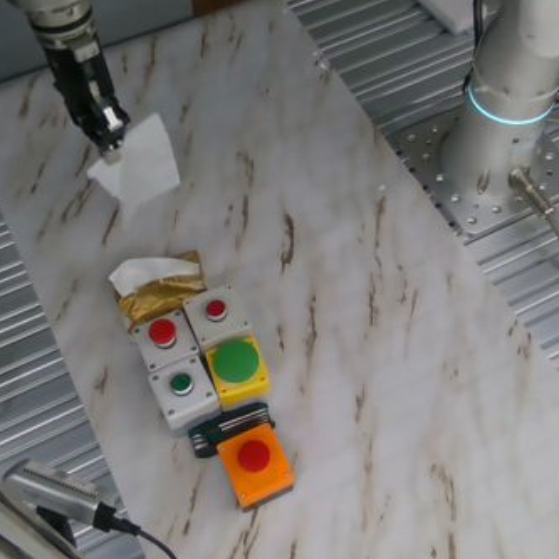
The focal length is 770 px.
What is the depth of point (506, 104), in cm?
106.4
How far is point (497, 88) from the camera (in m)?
1.048
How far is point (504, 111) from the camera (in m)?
1.075
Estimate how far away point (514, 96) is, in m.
1.047
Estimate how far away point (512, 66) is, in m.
1.006
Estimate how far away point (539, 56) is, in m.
0.982
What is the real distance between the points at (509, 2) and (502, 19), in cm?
3.4
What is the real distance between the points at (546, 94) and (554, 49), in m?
0.088
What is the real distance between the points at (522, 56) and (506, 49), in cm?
2.4
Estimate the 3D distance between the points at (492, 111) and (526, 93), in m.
0.059
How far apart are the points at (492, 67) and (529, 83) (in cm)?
5.3
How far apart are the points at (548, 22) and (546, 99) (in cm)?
15.9
